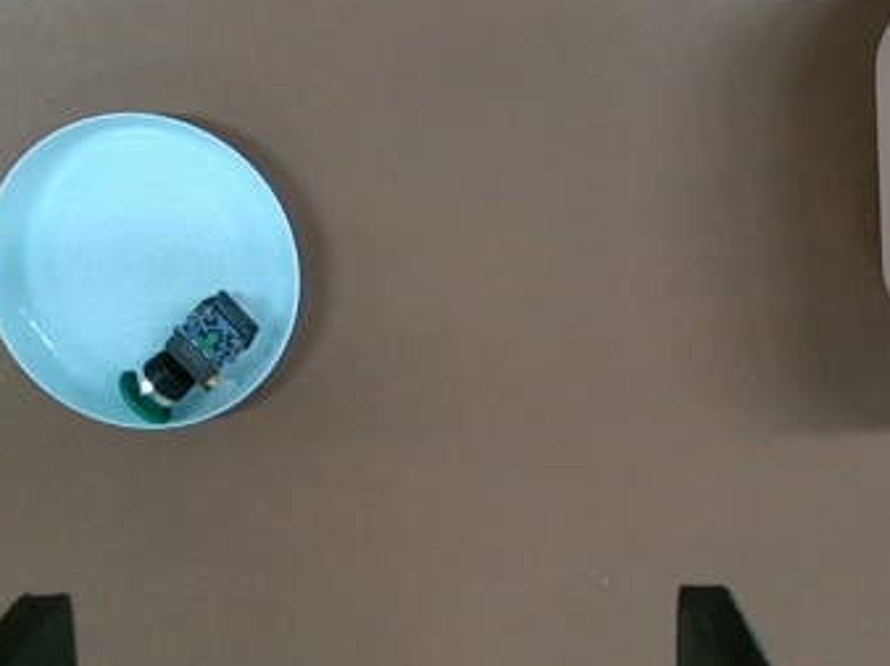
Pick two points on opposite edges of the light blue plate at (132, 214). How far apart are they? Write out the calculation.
True size ≈ 18.5 cm
Edges: (25, 155), (256, 386)
Size in the image = √((256 − 25)² + (386 − 155)²) = 327 px
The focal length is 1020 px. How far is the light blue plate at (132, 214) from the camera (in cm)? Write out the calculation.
Distance from the camera = focal length × true size ÷ size in the image = 1020 × 18.5 ÷ 327 = 57.7 cm
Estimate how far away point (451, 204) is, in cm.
57.9
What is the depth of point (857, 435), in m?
0.590
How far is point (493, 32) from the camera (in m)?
0.561
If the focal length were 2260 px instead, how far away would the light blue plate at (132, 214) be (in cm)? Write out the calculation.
Distance from the camera = focal length × true size ÷ size in the image = 2260 × 18.5 ÷ 327 = 127.9 cm
